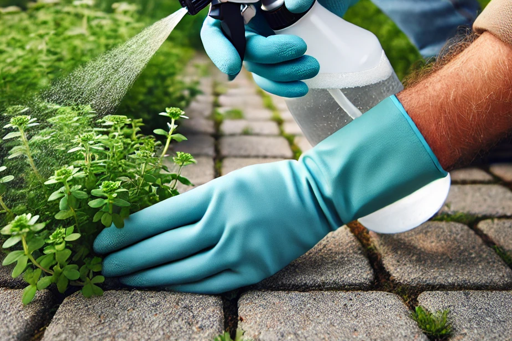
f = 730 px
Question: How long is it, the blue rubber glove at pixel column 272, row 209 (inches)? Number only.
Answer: 11.4

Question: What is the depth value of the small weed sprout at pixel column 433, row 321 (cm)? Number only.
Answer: 56.6

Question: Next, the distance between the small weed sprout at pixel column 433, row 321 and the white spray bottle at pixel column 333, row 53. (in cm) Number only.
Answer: 23.5

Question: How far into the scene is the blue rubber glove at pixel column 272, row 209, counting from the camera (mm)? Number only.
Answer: 612

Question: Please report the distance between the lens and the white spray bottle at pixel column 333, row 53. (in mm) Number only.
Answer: 644

